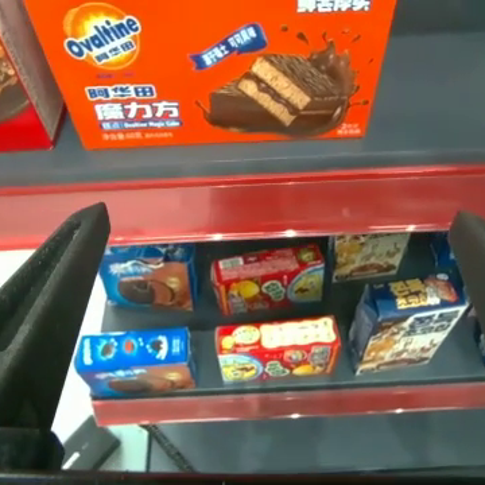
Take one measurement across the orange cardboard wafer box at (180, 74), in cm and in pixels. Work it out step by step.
True size ≈ 17.2 cm
Opposite edges: (54, 74), (379, 74)
Size in pixels = 379 - 54 = 325 px
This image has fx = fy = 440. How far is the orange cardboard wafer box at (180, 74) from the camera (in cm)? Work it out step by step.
Depth = focal length * true size / size in pixels = 440 * 17.2 / 325 = 23.3 cm
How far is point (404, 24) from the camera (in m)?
0.356
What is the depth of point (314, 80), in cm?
23.5
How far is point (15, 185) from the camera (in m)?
0.275
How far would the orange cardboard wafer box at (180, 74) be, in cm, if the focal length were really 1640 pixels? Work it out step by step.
Depth = focal length * true size / size in pixels = 1640 * 17.2 / 325 = 86.8 cm
